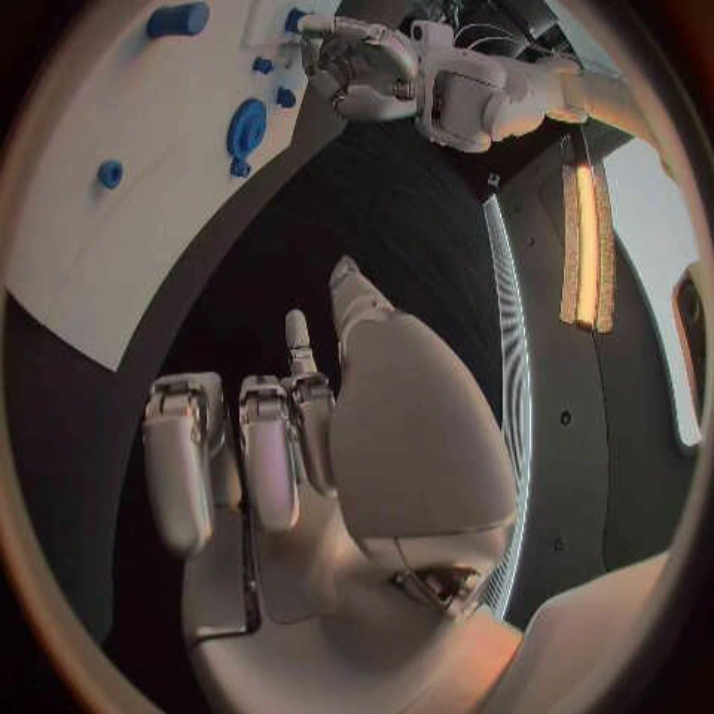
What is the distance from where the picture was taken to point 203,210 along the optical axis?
181mm

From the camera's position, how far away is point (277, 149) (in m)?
0.261

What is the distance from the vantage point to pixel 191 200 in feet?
0.492

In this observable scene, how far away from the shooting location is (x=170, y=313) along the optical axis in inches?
8.53

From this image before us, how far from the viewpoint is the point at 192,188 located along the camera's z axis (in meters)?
0.142

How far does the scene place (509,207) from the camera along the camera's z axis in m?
1.657

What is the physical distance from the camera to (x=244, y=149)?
0.170 metres

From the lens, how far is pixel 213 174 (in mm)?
161
